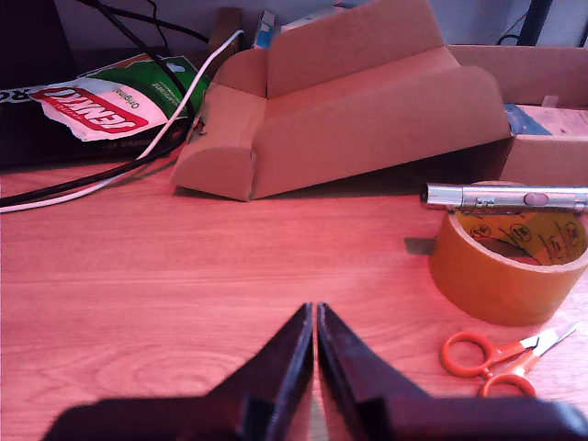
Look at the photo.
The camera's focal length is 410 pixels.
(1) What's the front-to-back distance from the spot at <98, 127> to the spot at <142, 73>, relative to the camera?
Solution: 74 mm
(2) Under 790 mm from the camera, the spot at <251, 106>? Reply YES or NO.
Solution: YES
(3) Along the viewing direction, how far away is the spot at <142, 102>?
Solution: 429 mm
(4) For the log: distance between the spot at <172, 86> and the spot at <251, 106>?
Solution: 101 mm
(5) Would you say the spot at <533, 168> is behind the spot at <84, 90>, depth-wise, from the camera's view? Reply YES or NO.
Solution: NO
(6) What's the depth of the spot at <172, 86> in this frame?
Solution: 452 mm
